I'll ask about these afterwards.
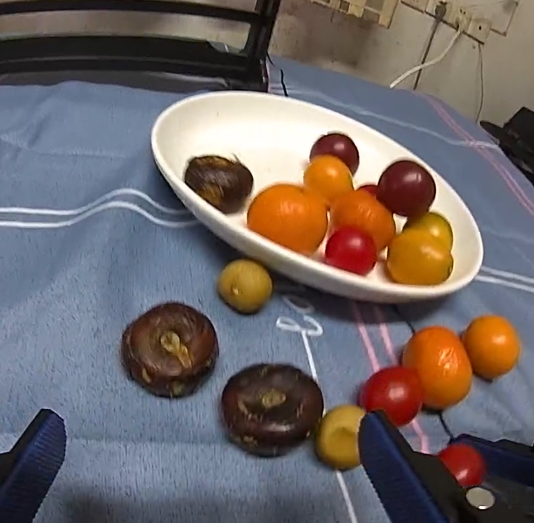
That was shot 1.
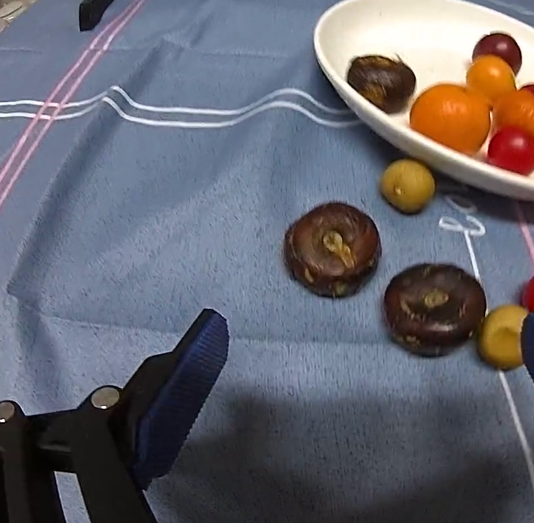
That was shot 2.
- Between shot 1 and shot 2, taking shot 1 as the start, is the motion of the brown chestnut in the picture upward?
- Yes.
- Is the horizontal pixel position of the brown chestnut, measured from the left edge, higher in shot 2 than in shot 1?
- Yes.
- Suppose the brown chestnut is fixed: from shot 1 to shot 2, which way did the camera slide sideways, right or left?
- Left.
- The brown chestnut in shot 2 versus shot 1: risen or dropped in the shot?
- Risen.
